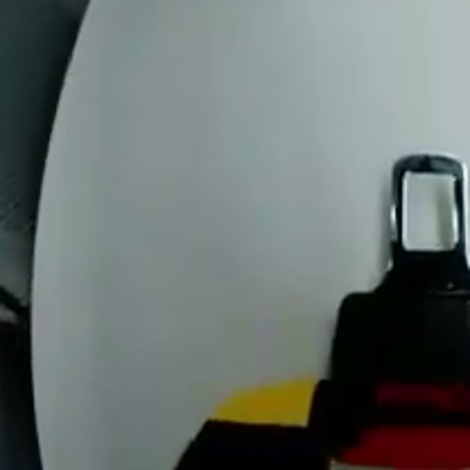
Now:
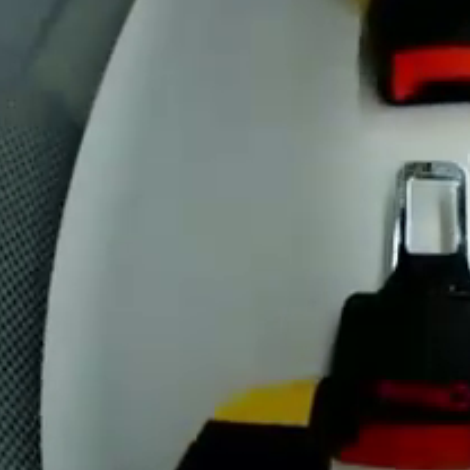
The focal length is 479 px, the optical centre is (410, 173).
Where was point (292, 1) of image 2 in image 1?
out of view
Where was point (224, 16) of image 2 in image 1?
out of view
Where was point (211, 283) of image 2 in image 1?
[200, 27]
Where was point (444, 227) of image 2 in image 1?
moved
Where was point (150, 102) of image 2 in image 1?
out of view
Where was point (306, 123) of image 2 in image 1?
out of view
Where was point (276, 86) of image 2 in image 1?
out of view
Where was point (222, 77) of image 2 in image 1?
out of view
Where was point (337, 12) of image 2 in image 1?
out of view
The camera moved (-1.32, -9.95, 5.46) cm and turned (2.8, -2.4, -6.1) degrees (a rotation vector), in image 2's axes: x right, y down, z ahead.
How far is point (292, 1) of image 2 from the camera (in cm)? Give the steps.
Same point in image 1: out of view, so can't triangulate
Estimated depth ≈ 20.0 cm
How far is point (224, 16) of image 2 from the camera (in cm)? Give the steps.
Same point in image 1: out of view, so can't triangulate
Estimated depth ≈ 19.9 cm
